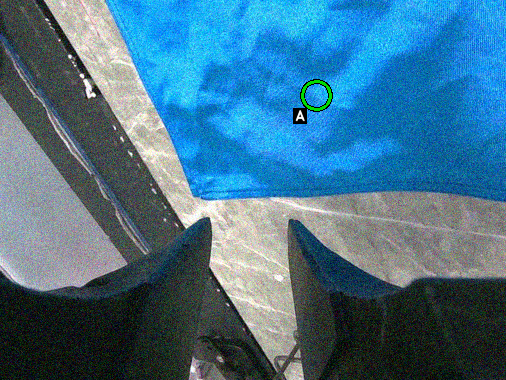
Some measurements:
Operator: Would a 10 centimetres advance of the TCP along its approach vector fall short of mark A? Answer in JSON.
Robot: {"estimate": false}
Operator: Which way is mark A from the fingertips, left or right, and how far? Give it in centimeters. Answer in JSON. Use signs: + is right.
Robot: {"right_cm": 3.7}
